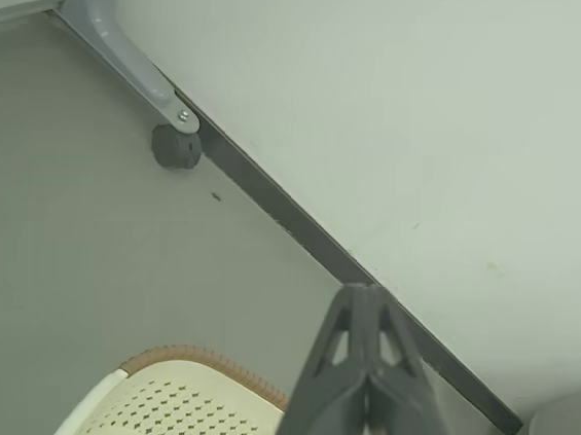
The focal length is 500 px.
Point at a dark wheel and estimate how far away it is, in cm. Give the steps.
Pixel: (176, 147)
Endpoints: (152, 145), (201, 148)
Span in the image = sqrt((201 - 152)^2 + (148 - 145)^2) = 49 px
Physical span ≈ 6.7 cm
Distance from the camera = focal length * physical span / span in the image = 500 * 6.7 / 49 = 68.4 cm
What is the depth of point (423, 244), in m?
0.731
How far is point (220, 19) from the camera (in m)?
0.611
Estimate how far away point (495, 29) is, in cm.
54.3
